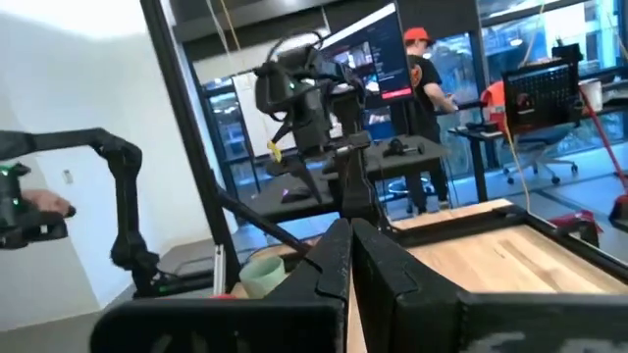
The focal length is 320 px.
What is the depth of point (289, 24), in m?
3.186
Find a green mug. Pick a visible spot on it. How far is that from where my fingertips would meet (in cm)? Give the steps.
Where the fingertips would meet: pixel (351, 231), depth ≈ 10.9 cm
Green mug: pixel (262, 274), depth ≈ 65.4 cm
Ahead = object depth − fingertip depth = 65.4 − 10.9 = 54.5 cm
Right of the fingertips ≈ -12.9 cm
Down from the fingertips ≈ 18.1 cm
Straight-line distance = √(ahead² + right² + down²) = √(54.5² + (-12.9)² + 18.1²) = 58.9 cm
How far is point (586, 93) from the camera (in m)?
2.132
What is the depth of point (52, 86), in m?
2.539
